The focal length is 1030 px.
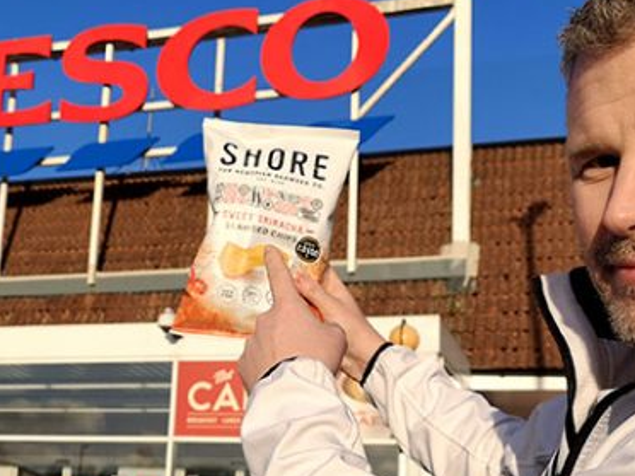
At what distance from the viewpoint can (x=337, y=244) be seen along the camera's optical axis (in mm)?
14309

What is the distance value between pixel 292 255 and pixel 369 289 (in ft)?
34.9

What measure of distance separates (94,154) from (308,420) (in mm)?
13453

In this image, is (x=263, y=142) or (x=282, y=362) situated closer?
(x=282, y=362)

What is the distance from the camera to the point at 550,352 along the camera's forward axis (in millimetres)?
12351

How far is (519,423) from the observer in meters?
2.22

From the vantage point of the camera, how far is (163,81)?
14610mm

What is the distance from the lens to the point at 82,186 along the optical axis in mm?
16433

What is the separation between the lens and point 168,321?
1125 centimetres

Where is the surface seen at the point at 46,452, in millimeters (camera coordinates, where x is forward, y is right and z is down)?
(12147, -3239, 2575)

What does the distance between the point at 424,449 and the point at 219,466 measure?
9452 millimetres

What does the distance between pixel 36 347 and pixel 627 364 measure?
1098 centimetres

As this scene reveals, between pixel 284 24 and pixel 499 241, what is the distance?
420cm

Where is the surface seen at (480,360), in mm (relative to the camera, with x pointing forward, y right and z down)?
(12523, 1966, 1487)

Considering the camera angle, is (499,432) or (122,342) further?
(122,342)

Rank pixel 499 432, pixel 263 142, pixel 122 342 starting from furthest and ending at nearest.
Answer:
pixel 122 342
pixel 263 142
pixel 499 432

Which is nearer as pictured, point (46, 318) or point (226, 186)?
point (226, 186)

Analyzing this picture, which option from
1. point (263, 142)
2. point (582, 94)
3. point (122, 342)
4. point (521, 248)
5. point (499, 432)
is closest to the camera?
point (582, 94)

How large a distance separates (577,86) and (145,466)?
1088 cm

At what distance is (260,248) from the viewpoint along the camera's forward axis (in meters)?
2.46

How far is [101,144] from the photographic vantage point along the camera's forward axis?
14657mm

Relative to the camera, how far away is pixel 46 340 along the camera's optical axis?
469 inches

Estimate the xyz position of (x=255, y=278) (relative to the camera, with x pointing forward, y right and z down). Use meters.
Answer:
(2.50, -0.15, 0.10)
